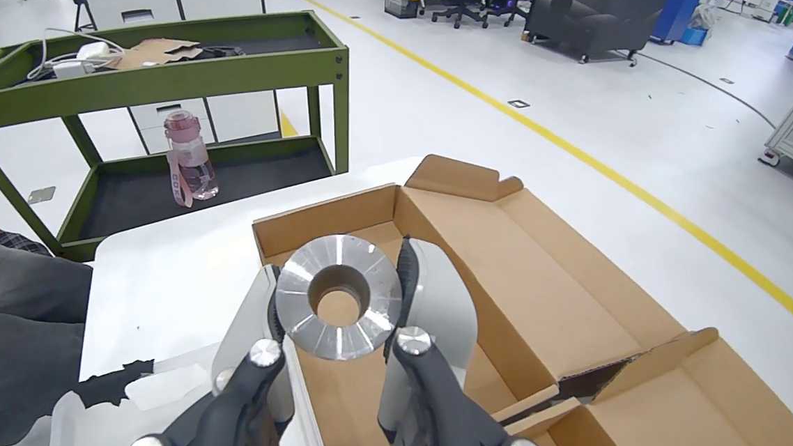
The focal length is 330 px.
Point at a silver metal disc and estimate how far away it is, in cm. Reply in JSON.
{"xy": [329, 264], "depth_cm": 11.3}
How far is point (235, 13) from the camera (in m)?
1.427
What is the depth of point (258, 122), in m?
1.895
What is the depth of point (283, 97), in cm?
238.5
